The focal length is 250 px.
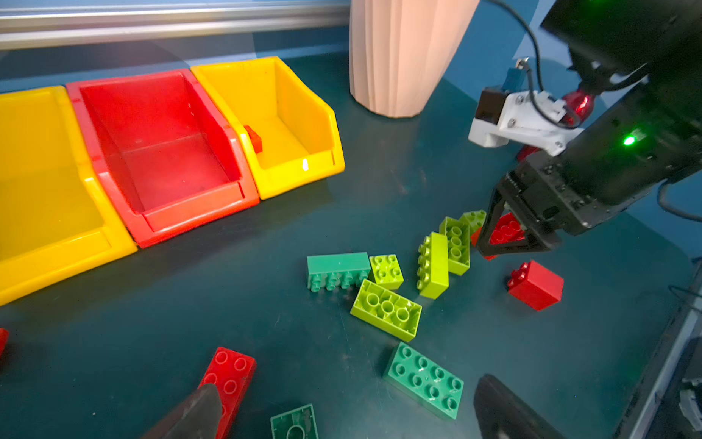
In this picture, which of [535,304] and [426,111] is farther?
[426,111]

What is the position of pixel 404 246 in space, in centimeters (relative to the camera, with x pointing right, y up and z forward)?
(6.4, -3.2, 30.7)

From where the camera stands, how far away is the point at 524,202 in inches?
8.44

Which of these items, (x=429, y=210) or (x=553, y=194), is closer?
(x=553, y=194)

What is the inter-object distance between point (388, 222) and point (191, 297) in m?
0.226

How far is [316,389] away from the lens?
20.9 centimetres

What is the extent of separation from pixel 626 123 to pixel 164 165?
1.397ft

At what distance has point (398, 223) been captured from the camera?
0.327 m

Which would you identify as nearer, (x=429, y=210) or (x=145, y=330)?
(x=145, y=330)

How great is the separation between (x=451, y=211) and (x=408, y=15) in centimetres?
24.9

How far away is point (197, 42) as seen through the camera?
440mm

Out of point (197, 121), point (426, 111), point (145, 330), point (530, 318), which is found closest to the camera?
point (145, 330)

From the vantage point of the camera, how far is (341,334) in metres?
0.237

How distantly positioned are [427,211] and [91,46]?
1.738 ft

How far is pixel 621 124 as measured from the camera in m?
0.172

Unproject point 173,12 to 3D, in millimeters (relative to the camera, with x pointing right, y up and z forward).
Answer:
(-264, 287, 385)

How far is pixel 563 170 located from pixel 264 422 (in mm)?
296

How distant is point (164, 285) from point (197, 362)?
7.7cm

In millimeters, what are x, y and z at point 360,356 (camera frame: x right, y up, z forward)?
(8, -119, 229)

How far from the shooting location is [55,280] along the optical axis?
19.9 cm

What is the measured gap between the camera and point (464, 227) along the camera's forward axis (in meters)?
0.314

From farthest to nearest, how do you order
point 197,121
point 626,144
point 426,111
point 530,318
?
point 426,111 → point 197,121 → point 530,318 → point 626,144

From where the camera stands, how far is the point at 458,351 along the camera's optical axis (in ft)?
0.820
